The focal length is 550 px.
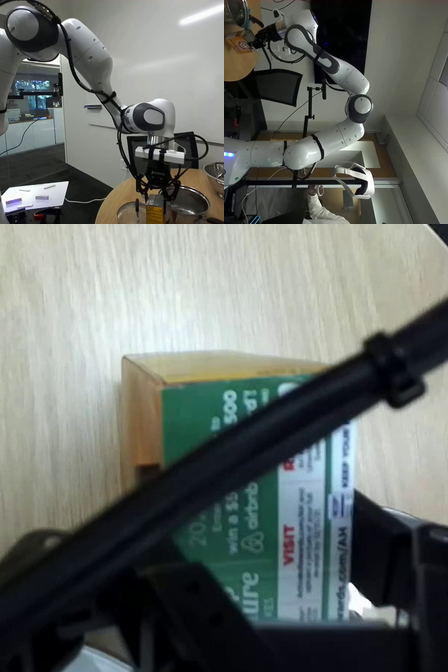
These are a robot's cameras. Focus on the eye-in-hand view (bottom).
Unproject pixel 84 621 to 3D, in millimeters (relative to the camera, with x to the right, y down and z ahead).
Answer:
(-30, 37, 115)

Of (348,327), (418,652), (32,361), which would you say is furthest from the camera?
(348,327)

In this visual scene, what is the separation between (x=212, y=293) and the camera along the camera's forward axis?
29.4cm

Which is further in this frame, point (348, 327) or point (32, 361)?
point (348, 327)

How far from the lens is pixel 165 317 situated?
28.9 cm

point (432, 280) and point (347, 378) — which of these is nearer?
point (347, 378)

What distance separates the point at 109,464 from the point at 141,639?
184mm

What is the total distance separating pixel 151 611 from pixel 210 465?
0.029 metres

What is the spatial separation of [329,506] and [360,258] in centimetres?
20.7

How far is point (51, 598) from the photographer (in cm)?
9.8

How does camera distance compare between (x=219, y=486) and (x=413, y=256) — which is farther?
(x=413, y=256)

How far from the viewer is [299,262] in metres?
0.304

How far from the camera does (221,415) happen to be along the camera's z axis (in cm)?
13.3

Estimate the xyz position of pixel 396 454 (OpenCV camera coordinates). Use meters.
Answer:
(0.091, 0.003, 0.314)

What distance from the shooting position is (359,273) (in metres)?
0.310

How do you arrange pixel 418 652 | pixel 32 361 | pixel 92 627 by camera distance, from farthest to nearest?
1. pixel 32 361
2. pixel 92 627
3. pixel 418 652

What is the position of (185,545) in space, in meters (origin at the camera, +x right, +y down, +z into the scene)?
(-0.010, 0.025, 0.140)

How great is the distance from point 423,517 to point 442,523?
1.1 centimetres

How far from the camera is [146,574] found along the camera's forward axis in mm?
101

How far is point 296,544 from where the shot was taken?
0.146m

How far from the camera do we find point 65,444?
10.92 inches

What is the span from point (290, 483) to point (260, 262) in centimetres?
19.2

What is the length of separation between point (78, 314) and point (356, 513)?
0.630ft
